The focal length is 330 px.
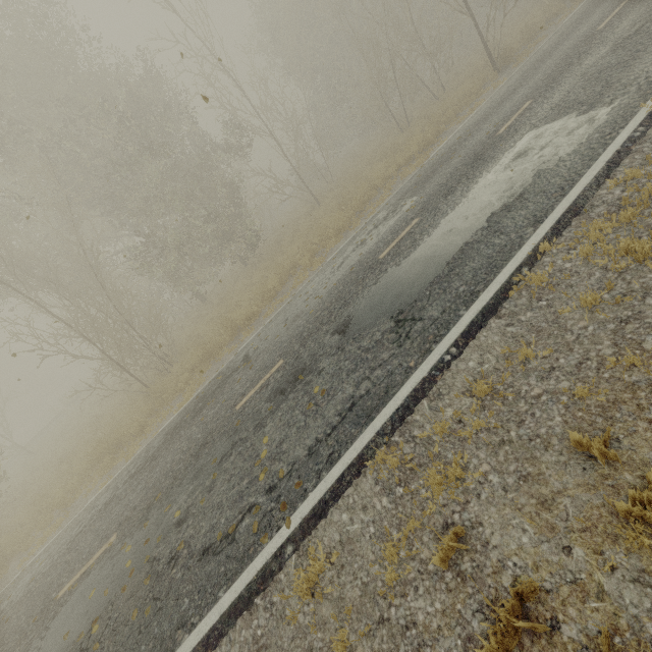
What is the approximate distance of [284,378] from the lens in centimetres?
691

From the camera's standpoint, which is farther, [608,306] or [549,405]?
[608,306]

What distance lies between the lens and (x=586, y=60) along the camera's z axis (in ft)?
28.2

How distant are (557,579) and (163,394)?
13.4 m

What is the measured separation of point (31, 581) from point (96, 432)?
9.48 m

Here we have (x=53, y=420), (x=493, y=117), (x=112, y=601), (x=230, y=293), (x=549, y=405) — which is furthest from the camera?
(x=53, y=420)

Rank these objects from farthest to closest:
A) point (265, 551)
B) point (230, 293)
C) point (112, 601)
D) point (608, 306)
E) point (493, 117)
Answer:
point (230, 293), point (493, 117), point (112, 601), point (265, 551), point (608, 306)

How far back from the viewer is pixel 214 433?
7.21 m

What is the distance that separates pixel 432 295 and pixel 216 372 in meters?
8.20

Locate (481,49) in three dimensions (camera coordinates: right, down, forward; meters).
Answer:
(11.31, -20.14, 23.73)

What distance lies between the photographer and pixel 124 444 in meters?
11.7

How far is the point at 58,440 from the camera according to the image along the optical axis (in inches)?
875

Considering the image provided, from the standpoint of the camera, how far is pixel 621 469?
102 inches

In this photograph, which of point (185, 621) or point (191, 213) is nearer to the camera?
point (185, 621)

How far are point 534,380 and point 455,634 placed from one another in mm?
2453

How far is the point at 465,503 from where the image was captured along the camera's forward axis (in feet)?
10.4

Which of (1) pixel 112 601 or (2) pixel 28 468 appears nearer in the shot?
(1) pixel 112 601

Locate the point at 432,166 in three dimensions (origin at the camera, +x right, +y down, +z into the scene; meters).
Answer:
(3.61, -5.41, 11.06)

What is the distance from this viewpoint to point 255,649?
347 centimetres

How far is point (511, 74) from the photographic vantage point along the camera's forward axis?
1318 centimetres

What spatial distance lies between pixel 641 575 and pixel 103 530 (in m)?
9.39

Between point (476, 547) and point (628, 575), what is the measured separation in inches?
39.8

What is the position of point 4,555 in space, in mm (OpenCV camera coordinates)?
(-11469, 8197, 11633)
